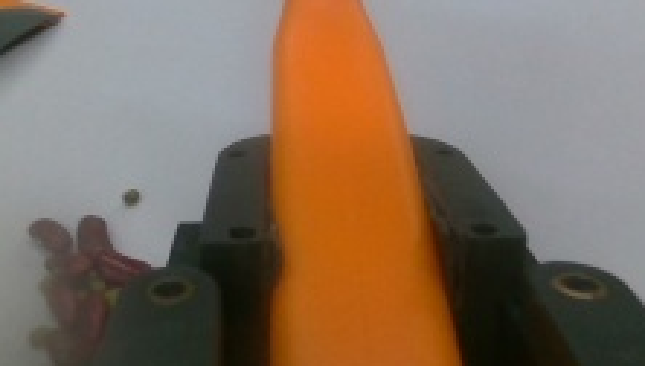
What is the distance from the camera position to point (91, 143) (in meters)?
0.20

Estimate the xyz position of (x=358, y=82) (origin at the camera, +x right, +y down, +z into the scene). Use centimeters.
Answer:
(0.5, -1.5, 9.4)

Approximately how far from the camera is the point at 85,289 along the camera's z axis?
0.529 ft

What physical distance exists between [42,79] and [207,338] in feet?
0.67

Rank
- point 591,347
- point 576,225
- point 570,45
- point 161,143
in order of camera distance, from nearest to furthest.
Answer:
point 591,347 < point 576,225 < point 161,143 < point 570,45

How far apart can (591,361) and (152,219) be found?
0.14m

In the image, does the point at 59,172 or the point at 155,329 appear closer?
the point at 155,329

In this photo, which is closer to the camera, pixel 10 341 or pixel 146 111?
pixel 10 341

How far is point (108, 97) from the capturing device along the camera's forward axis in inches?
8.82

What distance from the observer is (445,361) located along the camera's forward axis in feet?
0.24

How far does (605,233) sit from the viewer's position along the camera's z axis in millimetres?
179

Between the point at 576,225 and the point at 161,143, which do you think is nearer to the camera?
the point at 576,225

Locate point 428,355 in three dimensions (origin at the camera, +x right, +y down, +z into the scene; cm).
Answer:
(1.2, 1.9, 7.2)

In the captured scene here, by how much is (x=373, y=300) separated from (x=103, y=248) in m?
0.12

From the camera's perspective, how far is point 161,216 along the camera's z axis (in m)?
0.18

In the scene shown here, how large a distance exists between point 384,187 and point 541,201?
11.3cm

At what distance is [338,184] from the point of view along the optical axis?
3.48 inches

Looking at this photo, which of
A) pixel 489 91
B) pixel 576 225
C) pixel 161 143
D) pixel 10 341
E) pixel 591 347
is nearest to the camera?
pixel 591 347

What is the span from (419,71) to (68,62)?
0.450ft

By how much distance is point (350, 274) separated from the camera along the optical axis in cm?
8.0

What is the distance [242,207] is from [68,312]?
0.305 ft

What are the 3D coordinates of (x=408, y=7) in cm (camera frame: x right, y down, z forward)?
(3.7, -7.7, 27.4)

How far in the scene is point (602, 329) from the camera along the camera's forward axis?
6.6 cm
